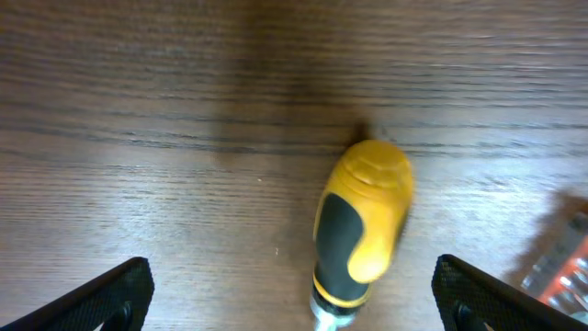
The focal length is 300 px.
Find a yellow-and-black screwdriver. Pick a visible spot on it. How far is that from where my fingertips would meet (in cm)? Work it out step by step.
Where the fingertips would meet: at (292, 271), depth ~ 9.5 cm
Yellow-and-black screwdriver: at (366, 199), depth ~ 8.8 cm
Forward = object depth - fingertip depth = 8.8 - 9.5 = -0.7 cm
Right of the fingertips ~ 2.2 cm
Down from the fingertips ~ -2.4 cm
Distance = sqrt(forward**2 + right**2 + down**2) = sqrt((-0.7)**2 + 2.2**2 + (-2.4)**2) = 3.3 cm
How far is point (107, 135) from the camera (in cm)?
11.0
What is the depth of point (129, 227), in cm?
13.3
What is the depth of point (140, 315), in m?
0.088
